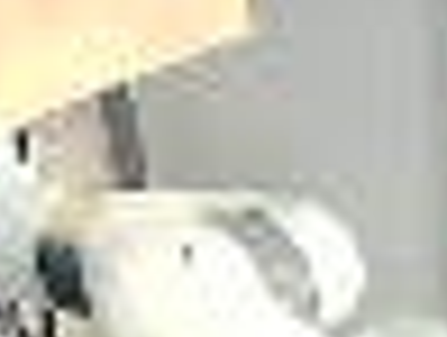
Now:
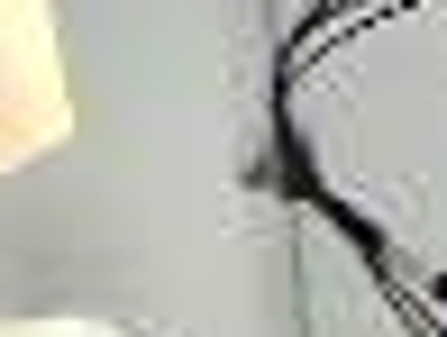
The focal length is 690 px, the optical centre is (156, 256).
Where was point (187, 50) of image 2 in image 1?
out of view
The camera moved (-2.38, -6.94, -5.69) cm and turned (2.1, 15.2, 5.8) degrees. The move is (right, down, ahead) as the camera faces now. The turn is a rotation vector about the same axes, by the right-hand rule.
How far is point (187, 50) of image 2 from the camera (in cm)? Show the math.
Match in image 1: out of view, so can't triangulate
Depth ≈ 119.5 cm
